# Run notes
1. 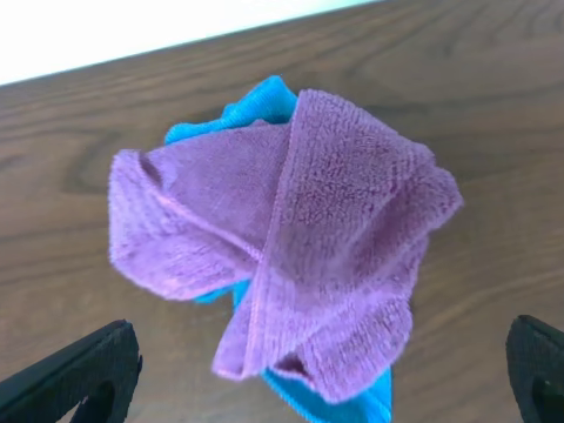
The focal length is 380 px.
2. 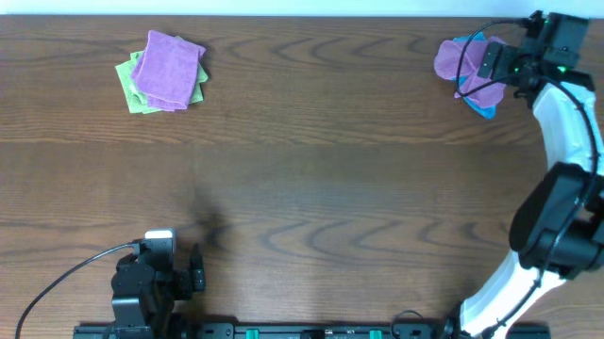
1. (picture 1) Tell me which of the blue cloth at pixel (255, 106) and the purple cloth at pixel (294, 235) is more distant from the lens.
the blue cloth
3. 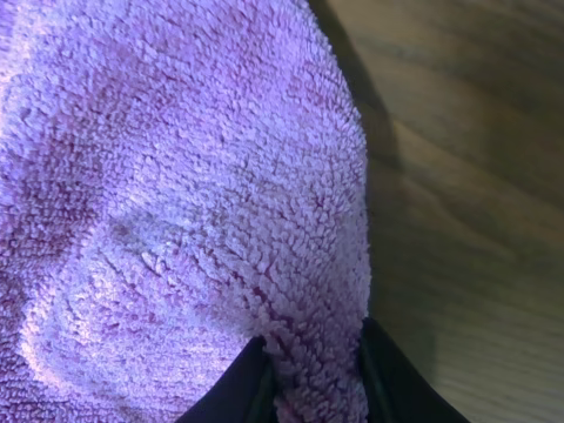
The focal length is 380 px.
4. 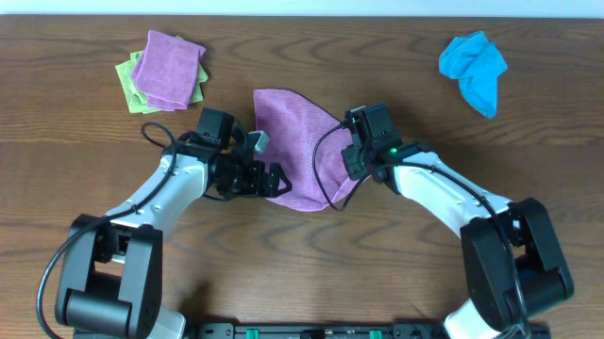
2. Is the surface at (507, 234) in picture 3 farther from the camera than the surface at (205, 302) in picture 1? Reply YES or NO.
NO
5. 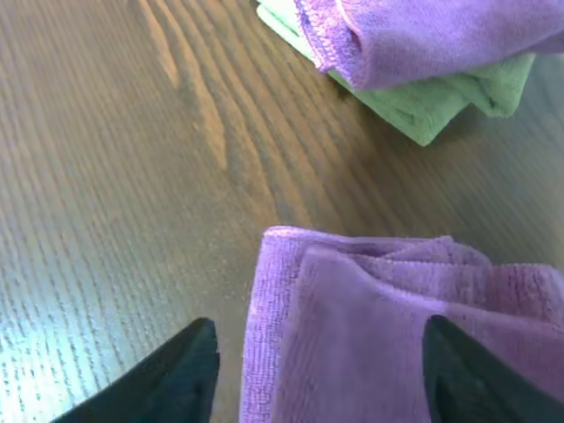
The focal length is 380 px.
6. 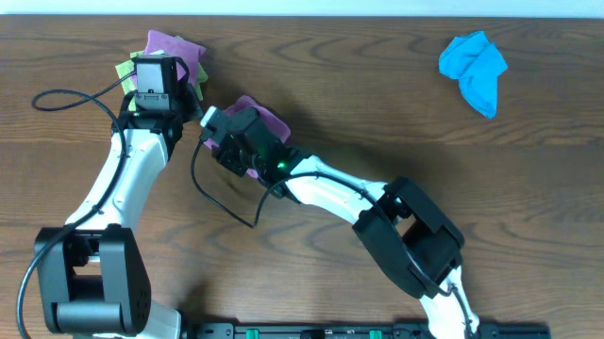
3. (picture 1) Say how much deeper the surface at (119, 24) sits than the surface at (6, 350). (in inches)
about 1.6 in
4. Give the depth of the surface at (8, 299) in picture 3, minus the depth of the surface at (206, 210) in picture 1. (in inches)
-2.2 in
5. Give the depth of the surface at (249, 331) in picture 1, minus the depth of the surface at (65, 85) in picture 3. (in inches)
2.3 in
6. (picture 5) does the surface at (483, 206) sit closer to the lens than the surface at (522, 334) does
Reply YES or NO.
NO
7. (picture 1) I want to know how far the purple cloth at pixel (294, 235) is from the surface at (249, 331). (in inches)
about 2.1 in
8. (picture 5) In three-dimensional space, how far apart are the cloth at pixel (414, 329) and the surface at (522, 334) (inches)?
about 1.7 in
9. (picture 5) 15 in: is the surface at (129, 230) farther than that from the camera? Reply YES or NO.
NO
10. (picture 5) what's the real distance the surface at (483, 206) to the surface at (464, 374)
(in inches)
about 6.5 in
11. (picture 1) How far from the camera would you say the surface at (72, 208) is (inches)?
about 10.5 in
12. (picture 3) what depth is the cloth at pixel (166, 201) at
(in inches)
about 5.0 in
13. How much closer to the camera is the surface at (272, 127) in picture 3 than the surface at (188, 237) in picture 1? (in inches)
2.9 in
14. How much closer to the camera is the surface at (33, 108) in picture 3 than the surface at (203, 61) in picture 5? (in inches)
4.0 in
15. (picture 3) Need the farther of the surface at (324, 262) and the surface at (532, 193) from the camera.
the surface at (532, 193)
